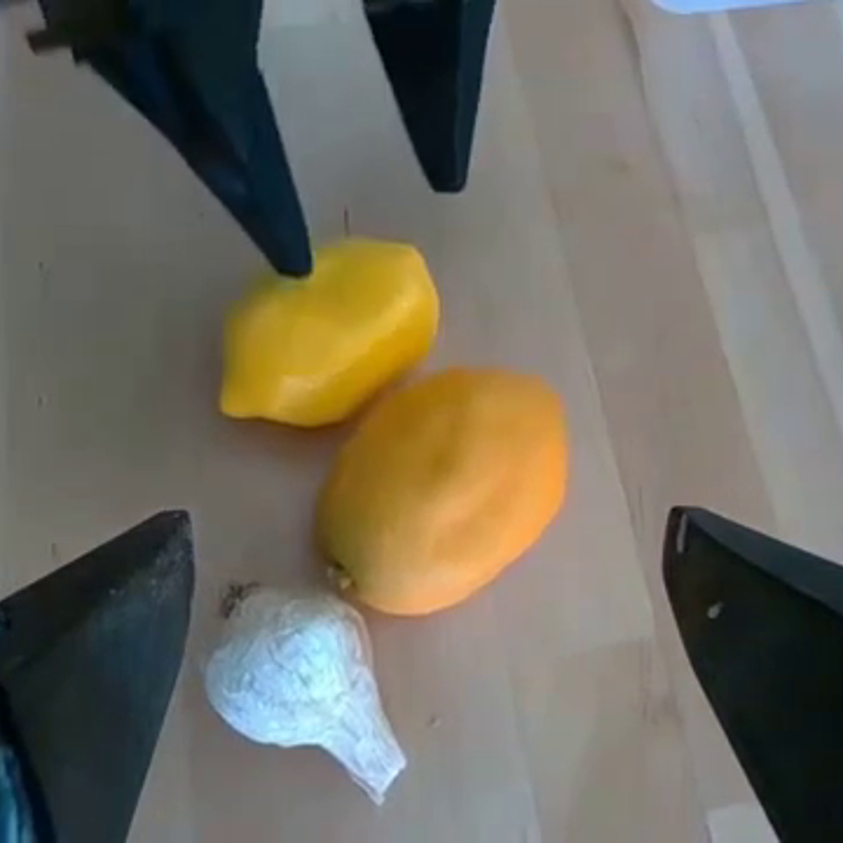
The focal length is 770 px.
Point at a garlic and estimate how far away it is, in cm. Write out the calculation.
Position in the image: (296, 680)
Endpoints: (283, 745), (352, 606)
Apparent size = √((352 − 283)² + (745 − 606)²) = 155 px
Physical size ≈ 3.7 cm
Distance = focal length × physical size ÷ apparent size = 770 × 3.7 ÷ 155 = 18.4 cm
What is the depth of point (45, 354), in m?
0.24
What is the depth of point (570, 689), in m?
0.22
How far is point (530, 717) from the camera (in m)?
0.22
